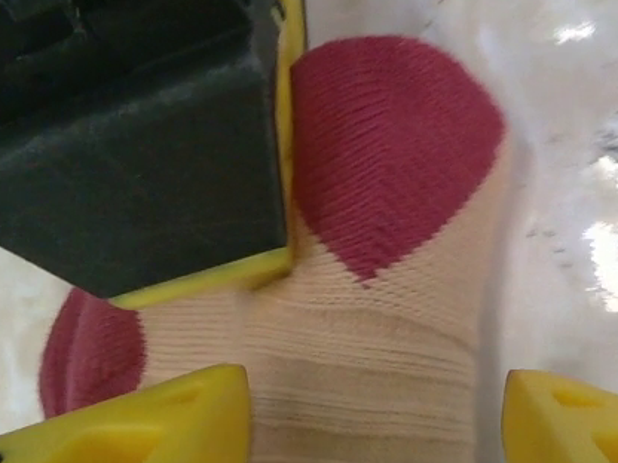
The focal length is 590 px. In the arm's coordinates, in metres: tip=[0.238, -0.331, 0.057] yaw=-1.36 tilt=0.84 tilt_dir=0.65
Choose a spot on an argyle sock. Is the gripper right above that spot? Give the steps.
Argyle sock: pixel (357, 349)
Spot straight below the gripper: (397, 394)
Error right in the image ≈ -0.006 m
Error up in the image ≈ 0.007 m
Image right, in the arm's axes = (cos(yaw), sin(yaw)) = (cos(-1.36), sin(-1.36)) = (0.209, -0.978)
Image up, in the arm's axes = (-sin(yaw), cos(yaw)) = (0.978, 0.209)
Move = error right × image right + error up × image up = -0.006 × (0.209, -0.978) + 0.007 × (0.978, 0.209) = (0.006, 0.007) m
New position = tip + move = (0.238, -0.331) + (0.006, 0.007) = (0.244, -0.324) m
Length of the move = √(0.006² + 0.007²) = 0.009 m
Lined up (within 0.02 m)? 0.009 < 0.02, so yes
